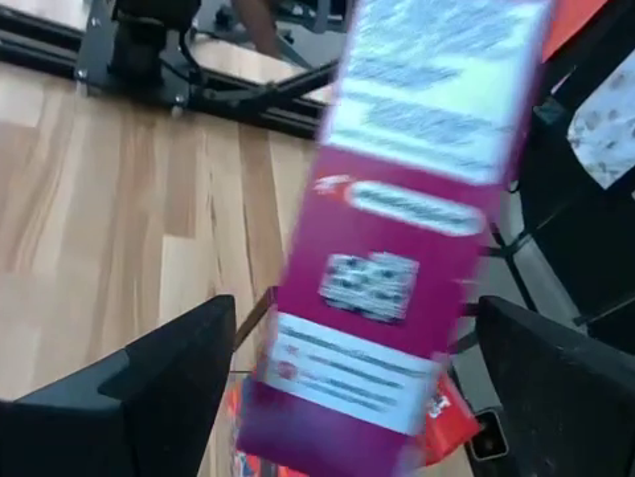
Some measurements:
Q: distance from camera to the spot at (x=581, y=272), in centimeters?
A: 214.7cm
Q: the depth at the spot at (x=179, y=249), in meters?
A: 0.439m
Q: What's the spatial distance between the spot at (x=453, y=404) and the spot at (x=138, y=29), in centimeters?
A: 48.9cm
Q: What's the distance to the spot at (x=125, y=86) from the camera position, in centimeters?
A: 50.4cm
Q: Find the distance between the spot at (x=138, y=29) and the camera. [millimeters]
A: 478mm
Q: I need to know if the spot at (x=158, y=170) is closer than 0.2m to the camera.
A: No
